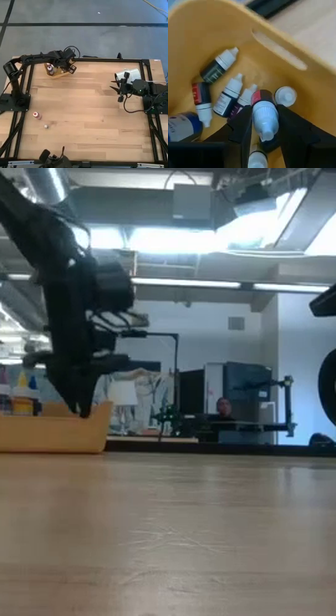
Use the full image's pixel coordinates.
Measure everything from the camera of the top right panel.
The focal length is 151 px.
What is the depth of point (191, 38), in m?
0.12
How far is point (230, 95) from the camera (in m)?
0.15
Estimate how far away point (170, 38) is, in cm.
10.4
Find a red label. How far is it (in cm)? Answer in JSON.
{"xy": [195, 94], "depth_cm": 15.6}
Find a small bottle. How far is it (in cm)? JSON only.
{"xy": [263, 112], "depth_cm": 9.0}
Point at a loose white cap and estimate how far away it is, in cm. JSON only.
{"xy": [285, 95], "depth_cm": 12.9}
